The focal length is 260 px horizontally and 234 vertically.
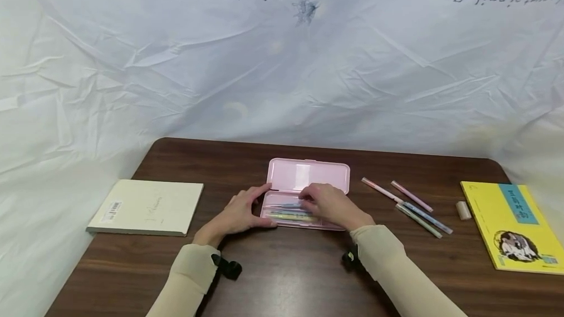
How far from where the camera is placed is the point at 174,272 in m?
0.466

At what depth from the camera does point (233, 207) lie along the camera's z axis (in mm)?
550

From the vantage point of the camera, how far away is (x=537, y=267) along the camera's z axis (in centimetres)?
49.4

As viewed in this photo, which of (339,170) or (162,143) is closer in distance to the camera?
(339,170)

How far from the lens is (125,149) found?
66.2 cm

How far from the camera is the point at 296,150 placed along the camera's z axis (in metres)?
0.773

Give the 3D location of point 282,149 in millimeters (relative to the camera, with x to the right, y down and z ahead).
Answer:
(3, -30, 766)

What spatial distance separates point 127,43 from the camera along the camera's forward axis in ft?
1.613

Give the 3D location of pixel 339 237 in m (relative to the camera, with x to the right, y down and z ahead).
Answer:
(0.129, 0.195, 0.566)

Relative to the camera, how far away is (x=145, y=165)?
0.721 metres

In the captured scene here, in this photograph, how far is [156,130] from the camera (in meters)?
0.732

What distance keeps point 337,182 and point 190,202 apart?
1.151ft

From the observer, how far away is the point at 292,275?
51.2 centimetres

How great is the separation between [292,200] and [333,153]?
225 millimetres

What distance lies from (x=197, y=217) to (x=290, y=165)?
247mm

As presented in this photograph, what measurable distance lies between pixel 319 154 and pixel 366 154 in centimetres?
14.5

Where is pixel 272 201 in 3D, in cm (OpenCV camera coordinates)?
(-2.1, 11.5, 61.7)

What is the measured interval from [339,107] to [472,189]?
424 mm

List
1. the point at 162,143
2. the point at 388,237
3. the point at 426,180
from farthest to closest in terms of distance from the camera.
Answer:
the point at 162,143 > the point at 426,180 > the point at 388,237

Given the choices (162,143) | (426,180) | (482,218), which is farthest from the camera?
(162,143)

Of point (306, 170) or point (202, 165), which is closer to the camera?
point (306, 170)

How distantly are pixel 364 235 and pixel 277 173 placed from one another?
26.8cm

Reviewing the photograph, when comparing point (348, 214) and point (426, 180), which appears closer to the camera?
point (348, 214)
